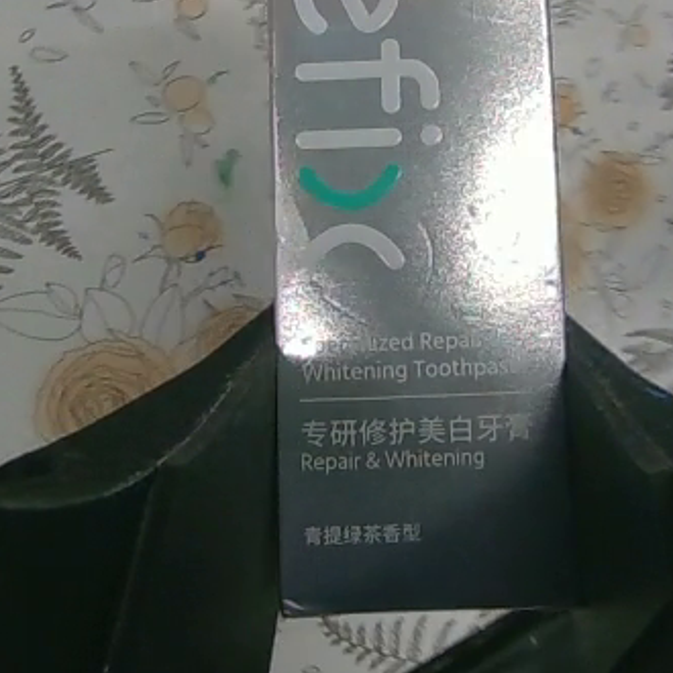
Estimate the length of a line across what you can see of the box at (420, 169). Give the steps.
Physical size ≈ 4.2 cm
Edges: (275, 174), (554, 165)
Apparent size = √((554 - 275)² + (174 - 165)²) = 279 px
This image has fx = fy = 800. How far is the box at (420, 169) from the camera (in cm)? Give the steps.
Depth = focal length · physical size / apparent size = 800 · 4.2 / 279 = 12.0 cm
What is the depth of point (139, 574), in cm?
6.6
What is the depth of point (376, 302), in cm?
11.8
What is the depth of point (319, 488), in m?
0.113
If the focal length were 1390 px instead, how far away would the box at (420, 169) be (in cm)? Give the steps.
Depth = focal length · physical size / apparent size = 1390 · 4.2 / 279 = 20.9 cm
